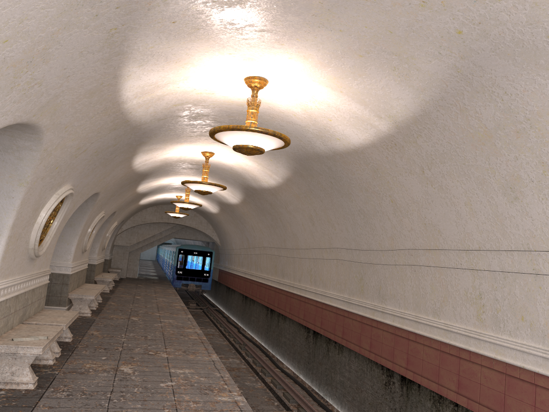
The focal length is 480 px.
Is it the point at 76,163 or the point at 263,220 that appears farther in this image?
the point at 263,220

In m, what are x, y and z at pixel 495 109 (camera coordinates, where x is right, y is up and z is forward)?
(2.01, 0.88, 4.33)

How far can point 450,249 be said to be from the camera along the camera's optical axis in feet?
20.0

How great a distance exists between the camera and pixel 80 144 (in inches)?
241

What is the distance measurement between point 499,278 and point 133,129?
5.38 metres

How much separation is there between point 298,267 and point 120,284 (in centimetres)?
1153

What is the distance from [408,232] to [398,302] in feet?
4.10

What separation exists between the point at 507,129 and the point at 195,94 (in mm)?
3849

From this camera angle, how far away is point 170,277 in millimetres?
28388

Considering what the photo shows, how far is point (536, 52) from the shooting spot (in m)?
3.58

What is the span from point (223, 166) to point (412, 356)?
6701mm

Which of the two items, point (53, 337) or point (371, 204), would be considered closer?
point (53, 337)

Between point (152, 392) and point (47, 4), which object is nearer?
point (47, 4)

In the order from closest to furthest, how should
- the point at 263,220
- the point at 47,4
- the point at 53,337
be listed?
the point at 47,4 → the point at 53,337 → the point at 263,220

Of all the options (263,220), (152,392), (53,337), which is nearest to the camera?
(152,392)

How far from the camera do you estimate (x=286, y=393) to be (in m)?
9.98

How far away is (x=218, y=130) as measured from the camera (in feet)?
18.1

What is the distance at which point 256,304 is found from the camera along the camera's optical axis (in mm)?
17018

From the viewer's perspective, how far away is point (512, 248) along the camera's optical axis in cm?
505

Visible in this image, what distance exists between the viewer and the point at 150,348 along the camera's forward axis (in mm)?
8597

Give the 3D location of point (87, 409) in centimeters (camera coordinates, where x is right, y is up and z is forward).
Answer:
(-205, -222, 519)

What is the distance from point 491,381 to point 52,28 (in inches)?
217

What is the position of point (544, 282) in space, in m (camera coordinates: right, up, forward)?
(2.68, -0.76, 4.71)
